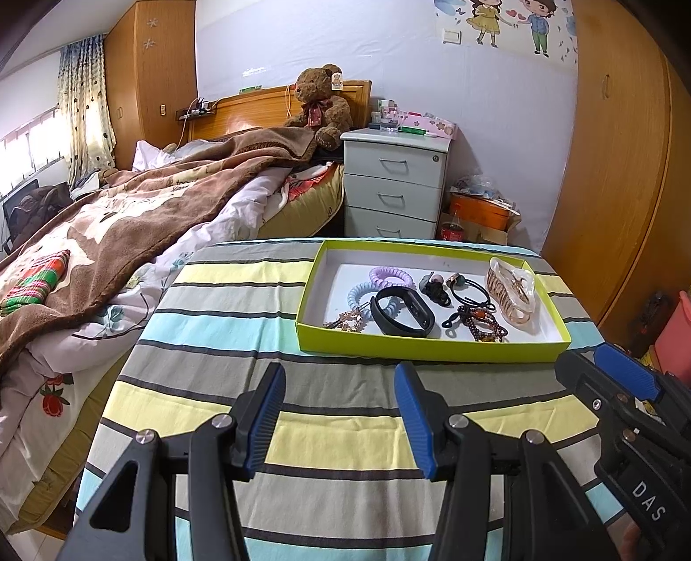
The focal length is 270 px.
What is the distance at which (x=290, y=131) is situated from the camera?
104.6cm

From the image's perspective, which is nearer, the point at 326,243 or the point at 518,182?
the point at 326,243

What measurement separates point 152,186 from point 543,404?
146.5cm

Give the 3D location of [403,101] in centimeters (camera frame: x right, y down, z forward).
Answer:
(30.1, -93.0, 116.1)

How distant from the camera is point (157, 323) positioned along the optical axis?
10.18 inches

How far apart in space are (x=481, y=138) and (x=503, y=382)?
1.320 m

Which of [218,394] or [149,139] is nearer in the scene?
[218,394]

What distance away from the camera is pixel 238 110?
1.458m

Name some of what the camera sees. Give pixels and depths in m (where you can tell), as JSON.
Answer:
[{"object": "brown blanket", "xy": [135, 216]}, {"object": "purple coil hair tie", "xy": [390, 275]}, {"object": "teddy bear", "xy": [318, 107], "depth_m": 1.040}, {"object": "wooden wardrobe", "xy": [617, 171]}, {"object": "light blue coil tie", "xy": [359, 291]}, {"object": "gold chain bracelet", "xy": [344, 321]}]

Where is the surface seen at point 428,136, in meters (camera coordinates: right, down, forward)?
(0.357, -0.629, 1.020)

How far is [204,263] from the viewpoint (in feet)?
1.173

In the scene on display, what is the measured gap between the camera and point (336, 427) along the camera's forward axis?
0.181 m

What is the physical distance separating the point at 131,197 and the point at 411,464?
1.360 meters

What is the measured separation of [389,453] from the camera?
0.538ft

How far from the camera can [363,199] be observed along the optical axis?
106.4 cm

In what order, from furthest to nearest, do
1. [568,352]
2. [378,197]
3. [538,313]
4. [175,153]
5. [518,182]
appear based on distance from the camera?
[175,153], [518,182], [378,197], [538,313], [568,352]

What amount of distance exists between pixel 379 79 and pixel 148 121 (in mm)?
1600

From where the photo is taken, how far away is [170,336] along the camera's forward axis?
0.245 m
